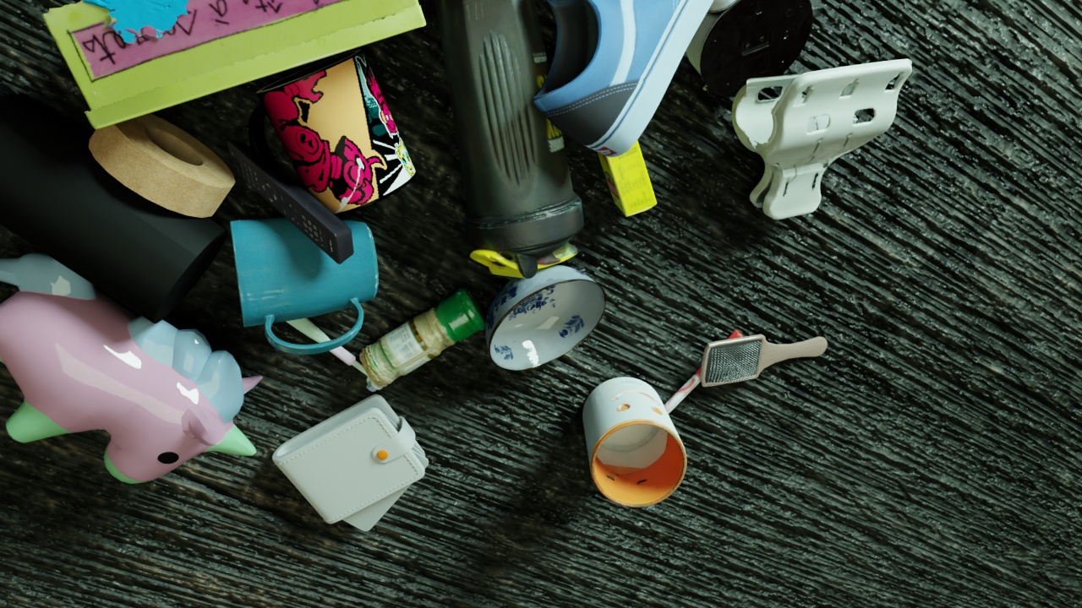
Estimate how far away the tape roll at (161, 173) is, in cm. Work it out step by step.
Opposite edges: (96, 130), (216, 211)
Actual span across the line of sight ≈ 10.4 cm
Span in pixels = √((216 − 96)² + (211 − 130)²) = 145 px
Focal length ≈ 780 px
Depth = focal length × actual span ÷ span in pixels = 780 × 10.4 ÷ 145 = 55.9 cm
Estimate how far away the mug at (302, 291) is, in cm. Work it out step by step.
Opposite edges: (238, 286), (378, 286)
Actual span across the line of sight ≈ 11.0 cm
Span in pixels = 378 − 238 = 140 px
Depth = focal length × actual span ÷ span in pixels = 780 × 11.0 ÷ 140 = 61.3 cm
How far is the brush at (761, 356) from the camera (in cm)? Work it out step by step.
Opposite edges: (700, 367), (827, 344)
Actual span across the line of sight ≈ 12.4 cm
Span in pixels = √((827 − 700)² + (367 − 344)²) = 129 px
Depth = focal length × actual span ÷ span in pixels = 780 × 12.4 ÷ 129 = 75.0 cm
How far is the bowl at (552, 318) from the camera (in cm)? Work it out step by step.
Opposite edges: (485, 318), (601, 317)
Actual span across the line of sight ≈ 10.0 cm
Span in pixels = √((601 − 485)² + (318 − 317)²) = 116 px
Depth = focal length × actual span ÷ span in pixels = 780 × 10.0 ÷ 116 = 67.2 cm
